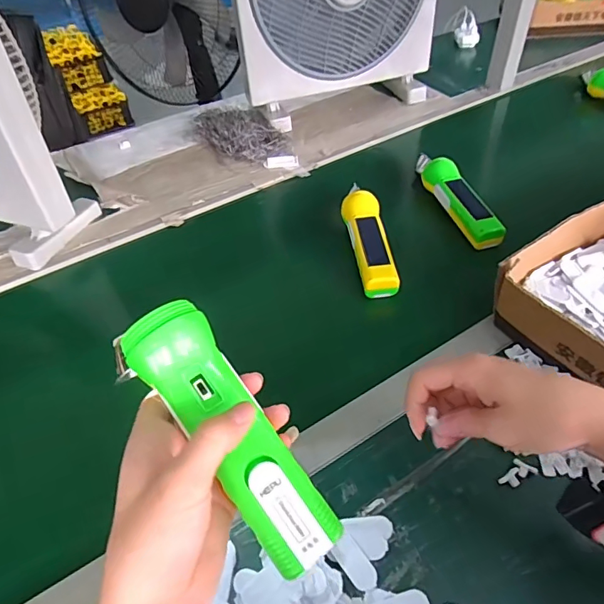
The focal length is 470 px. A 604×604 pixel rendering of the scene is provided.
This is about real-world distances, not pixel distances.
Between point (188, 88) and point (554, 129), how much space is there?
86.4cm

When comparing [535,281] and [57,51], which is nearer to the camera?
[535,281]

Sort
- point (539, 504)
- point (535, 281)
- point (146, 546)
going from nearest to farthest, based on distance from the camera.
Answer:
1. point (146, 546)
2. point (539, 504)
3. point (535, 281)

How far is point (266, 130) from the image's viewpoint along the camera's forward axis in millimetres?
834

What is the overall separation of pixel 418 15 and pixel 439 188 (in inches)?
15.86

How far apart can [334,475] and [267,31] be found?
72.5cm

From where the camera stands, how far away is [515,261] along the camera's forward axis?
0.49 meters

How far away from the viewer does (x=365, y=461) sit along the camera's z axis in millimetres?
435

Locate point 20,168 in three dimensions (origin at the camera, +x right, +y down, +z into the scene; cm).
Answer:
(-34.1, -16.2, 56.9)

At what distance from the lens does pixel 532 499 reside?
1.335 ft

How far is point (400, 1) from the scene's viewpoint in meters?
0.84

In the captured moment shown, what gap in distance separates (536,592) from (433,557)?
0.08 m

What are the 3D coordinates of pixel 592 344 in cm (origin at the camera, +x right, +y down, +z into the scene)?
(26.2, 3.9, 42.4)

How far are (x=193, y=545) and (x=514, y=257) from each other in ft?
1.38

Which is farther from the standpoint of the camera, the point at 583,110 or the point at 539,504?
the point at 583,110

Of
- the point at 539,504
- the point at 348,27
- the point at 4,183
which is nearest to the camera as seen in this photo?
the point at 539,504

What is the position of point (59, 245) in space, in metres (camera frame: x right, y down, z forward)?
(-0.348, -0.080, 0.673)

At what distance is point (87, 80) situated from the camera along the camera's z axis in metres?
2.41

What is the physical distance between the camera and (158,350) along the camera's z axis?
0.900 feet

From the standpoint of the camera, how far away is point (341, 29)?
821 mm

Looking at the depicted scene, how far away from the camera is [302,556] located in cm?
25.0

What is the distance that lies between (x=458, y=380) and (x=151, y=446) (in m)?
0.21

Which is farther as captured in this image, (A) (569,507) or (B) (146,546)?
(A) (569,507)
